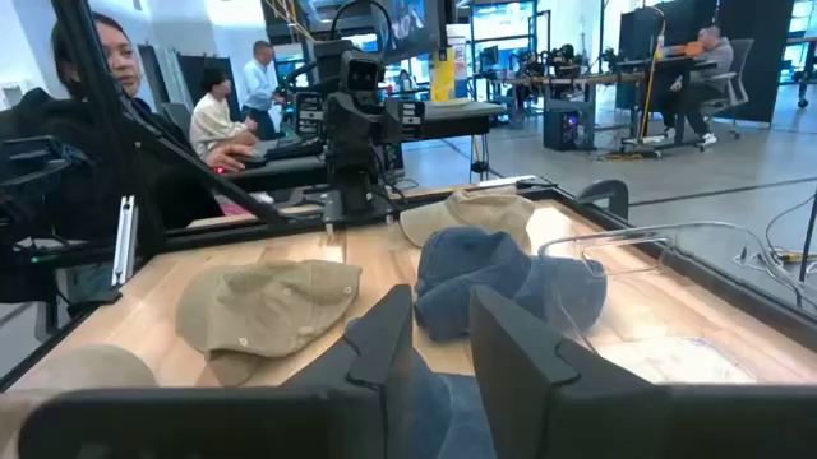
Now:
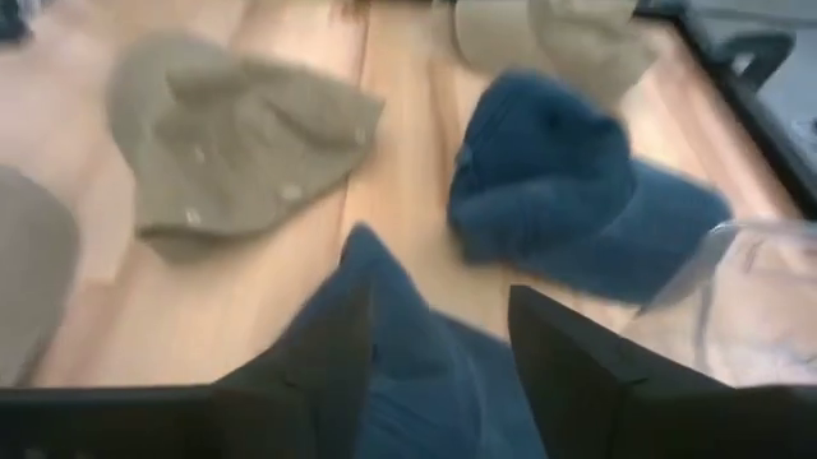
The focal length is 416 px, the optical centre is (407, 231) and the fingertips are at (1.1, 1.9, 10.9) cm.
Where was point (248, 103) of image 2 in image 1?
[272, 287]
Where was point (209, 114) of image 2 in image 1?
[248, 295]
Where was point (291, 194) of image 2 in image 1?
[306, 330]
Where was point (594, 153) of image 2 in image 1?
[497, 253]
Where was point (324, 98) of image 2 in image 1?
[321, 272]
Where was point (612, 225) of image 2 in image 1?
[521, 289]
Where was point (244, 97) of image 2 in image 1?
[269, 284]
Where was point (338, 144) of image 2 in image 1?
[334, 300]
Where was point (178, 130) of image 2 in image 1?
[230, 301]
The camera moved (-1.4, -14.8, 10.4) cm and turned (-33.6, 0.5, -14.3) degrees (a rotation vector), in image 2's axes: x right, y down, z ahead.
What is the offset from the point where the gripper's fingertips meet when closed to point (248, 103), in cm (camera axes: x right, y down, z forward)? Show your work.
Match in image 1: (272, 287)
Lens distortion: small
With the camera's turn undone = (272, 287) rotated by (33.6, -0.5, 14.3) degrees = (273, -12)
Shift in y = -12 - 103 = -115 px
Pixels from centre = -12 - 231 = -243 px
Depth = (focal length * move down - pixels from centre * move ahead) / shift = (416 * (-14.8) - (-243) * 10.4) / (-115) = (-6156.8 - (-2527.2)) / (-115) = -3629.6 / (-115) = 31.6 cm
Right of the camera = (x - centre x) * depth / focal length = (248 - 407) * 31.6 / 416 = -12.1 cm
Down from the camera = (y - centre y) * depth / focal length = (103 - 231) * 31.6 / 416 = -9.7 cm
Offset = (right, down, depth) - fingertips = (-12.1, -9.7, 31.6) - (1.1, 1.9, 10.9) = (-13.2, -11.6, 20.7) cm
Between the fingers? no
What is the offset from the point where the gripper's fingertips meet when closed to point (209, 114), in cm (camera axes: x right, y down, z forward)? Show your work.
Match in image 1: (248, 295)
Lens distortion: small
With the camera's turn undone = (248, 295) rotated by (33.6, -0.5, 14.3) degrees = (246, -9)
Shift in y = -9 - 114 = -123 px
Pixels from centre = -9 - 231 = -240 px
Depth = (focal length * move down - pixels from centre * move ahead) / shift = (416 * (-14.8) - (-240) * 10.4) / (-123) = (-6156.8 - (-2496)) / (-123) = -3660.8 / (-123) = 29.8 cm
Right of the camera = (x - centre x) * depth / focal length = (209 - 407) * 29.8 / 416 = -14.2 cm
Down from the camera = (y - centre y) * depth / focal length = (114 - 231) * 29.8 / 416 = -8.4 cm
Offset = (right, down, depth) - fingertips = (-14.2, -8.4, 29.8) - (1.1, 1.9, 10.9) = (-15.3, -10.3, 18.9) cm
Between the fingers? no
